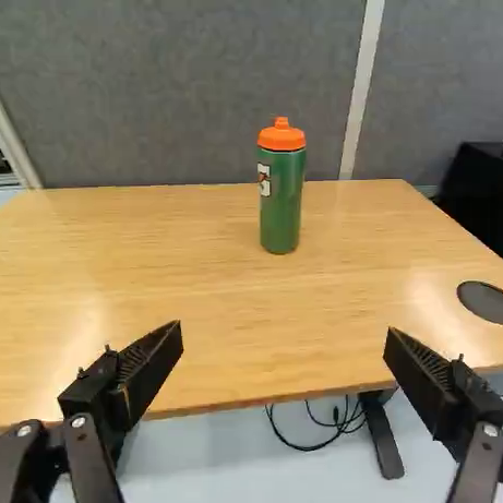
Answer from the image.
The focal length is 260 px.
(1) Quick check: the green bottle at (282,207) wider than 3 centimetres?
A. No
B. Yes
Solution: B.
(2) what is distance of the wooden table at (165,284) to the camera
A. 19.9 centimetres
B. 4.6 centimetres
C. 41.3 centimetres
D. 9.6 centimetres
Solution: C.
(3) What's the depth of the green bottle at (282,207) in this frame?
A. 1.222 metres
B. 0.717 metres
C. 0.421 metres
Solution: C.
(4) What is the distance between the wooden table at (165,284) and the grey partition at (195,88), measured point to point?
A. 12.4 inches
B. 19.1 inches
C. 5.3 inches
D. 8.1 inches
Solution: B.
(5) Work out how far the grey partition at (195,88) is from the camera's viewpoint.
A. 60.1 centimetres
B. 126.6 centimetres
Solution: A.
